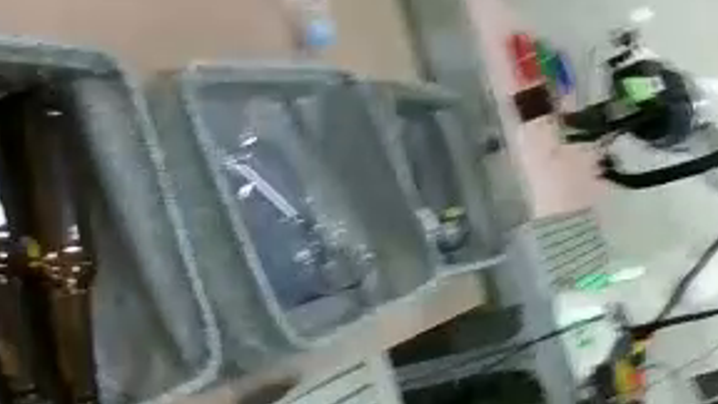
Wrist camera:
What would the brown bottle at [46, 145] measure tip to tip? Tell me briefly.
Estimated 18.9 cm.
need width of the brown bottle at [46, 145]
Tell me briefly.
4.0 cm, roughly.
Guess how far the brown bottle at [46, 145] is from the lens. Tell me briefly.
51.3 cm from the camera.
